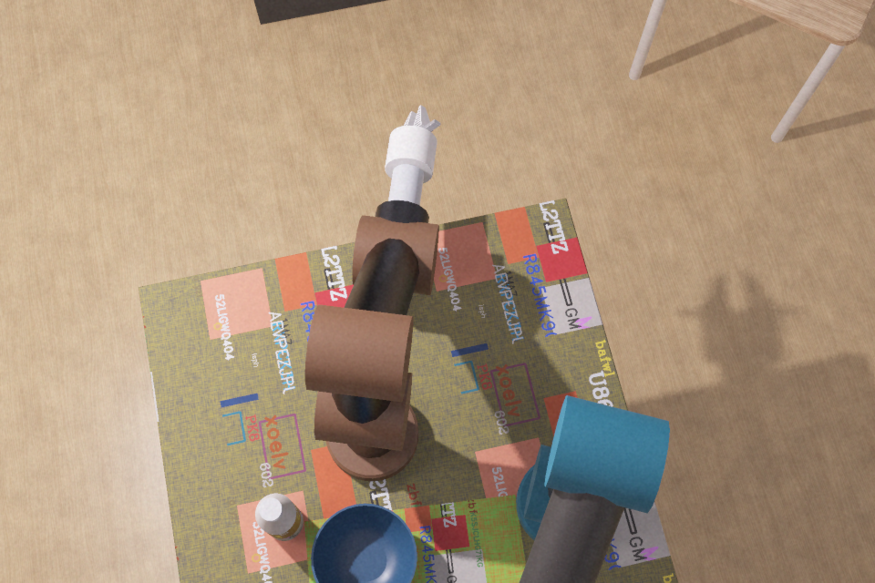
Tell me the distance from the viewpoint to the bottle at pixel x=279, y=516.
Maybe 1.38 m.
What distance separates the spot at x=241, y=291 from the camera?
It's 1.63 m away.
I'd like to know the distance between the spot at x=372, y=19 and the spot at x=247, y=169.
Approximately 0.52 m.
The spot at x=422, y=217 is it farther from camera than the spot at x=247, y=169?
No.
Estimate depth: the bowl at pixel x=364, y=547.
Close to 1.50 m.
How far from the camera would you say the spot at x=266, y=511 is?
About 1.38 m.
